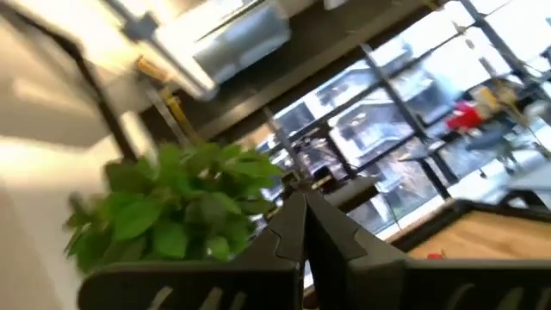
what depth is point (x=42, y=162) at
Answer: Approx. 1.51 m
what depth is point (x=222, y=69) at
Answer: Approx. 2.88 m
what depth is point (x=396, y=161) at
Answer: Approx. 3.24 m
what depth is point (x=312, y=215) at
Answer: Approx. 0.09 m
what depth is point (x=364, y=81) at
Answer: Approx. 3.32 m
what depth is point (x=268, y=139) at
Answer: Approx. 3.21 m
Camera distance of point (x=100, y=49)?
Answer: Approx. 2.08 m
